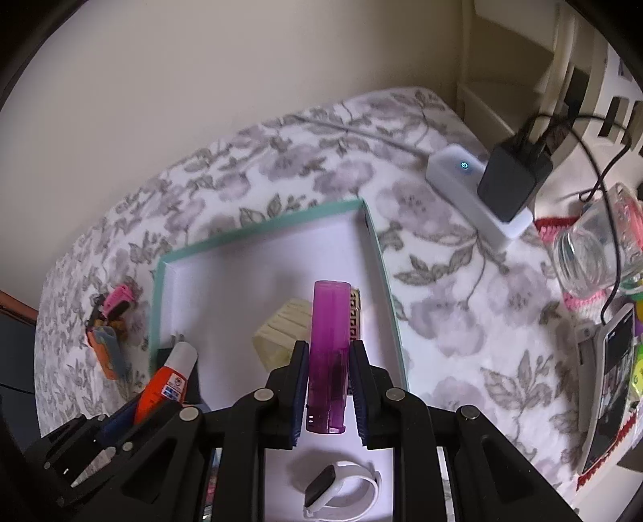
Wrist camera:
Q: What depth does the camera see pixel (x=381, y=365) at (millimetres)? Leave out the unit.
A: 178
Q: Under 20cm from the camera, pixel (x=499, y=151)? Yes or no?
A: Yes
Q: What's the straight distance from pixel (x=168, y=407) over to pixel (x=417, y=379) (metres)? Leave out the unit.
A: 0.174
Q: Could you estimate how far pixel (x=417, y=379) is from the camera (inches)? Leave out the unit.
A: 6.7
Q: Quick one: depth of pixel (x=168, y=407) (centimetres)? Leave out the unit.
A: 10.9
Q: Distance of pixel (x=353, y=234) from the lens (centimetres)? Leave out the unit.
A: 22.2
